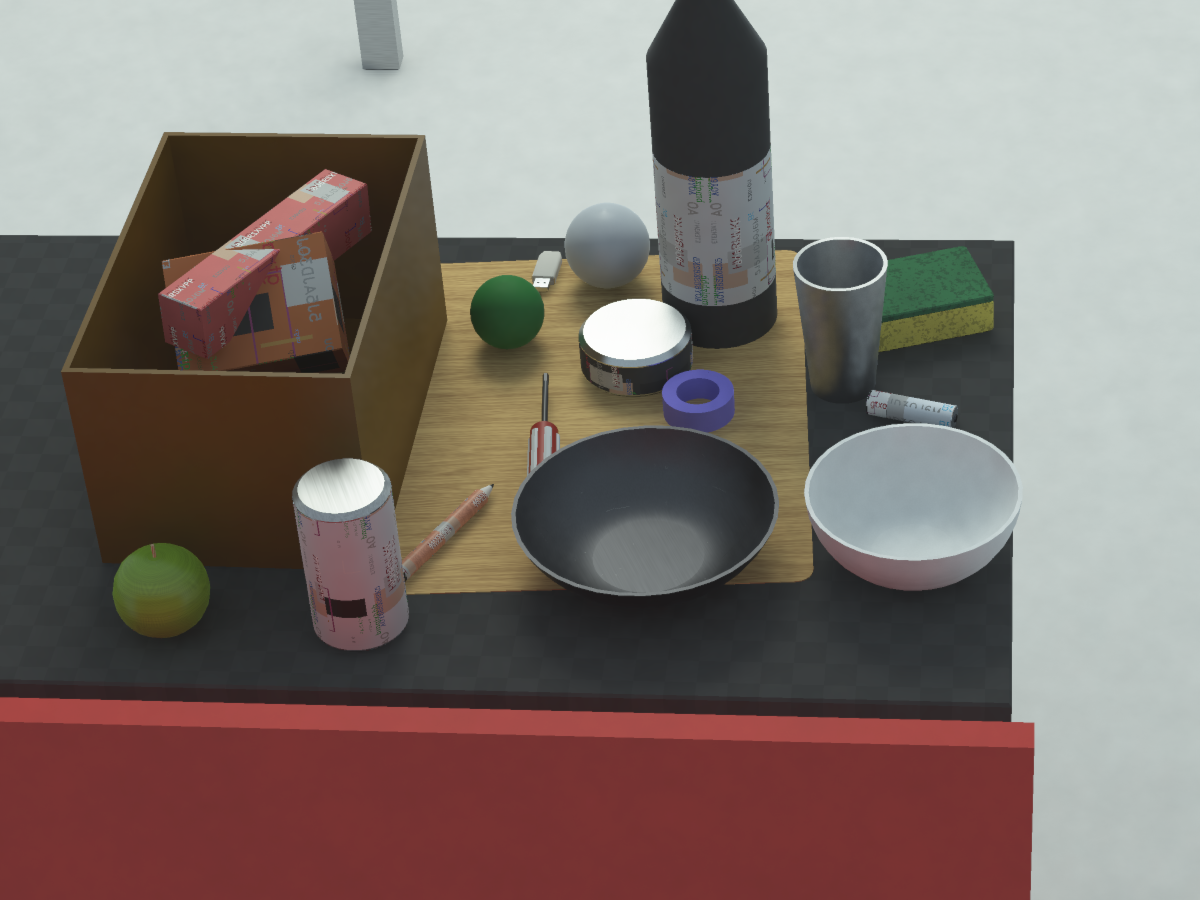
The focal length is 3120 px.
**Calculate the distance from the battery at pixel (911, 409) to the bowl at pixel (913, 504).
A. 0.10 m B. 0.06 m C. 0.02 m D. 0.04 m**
A

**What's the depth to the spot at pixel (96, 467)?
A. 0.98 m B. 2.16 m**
B

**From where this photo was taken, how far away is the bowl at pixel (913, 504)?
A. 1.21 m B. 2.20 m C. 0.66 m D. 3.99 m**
B

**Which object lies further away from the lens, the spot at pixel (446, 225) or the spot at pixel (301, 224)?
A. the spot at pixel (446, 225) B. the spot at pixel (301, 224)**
A

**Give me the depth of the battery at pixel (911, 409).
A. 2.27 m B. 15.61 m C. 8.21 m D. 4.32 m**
A

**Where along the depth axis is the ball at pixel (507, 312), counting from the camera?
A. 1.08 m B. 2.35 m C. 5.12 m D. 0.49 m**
B

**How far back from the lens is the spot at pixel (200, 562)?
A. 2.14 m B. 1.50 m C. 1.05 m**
A

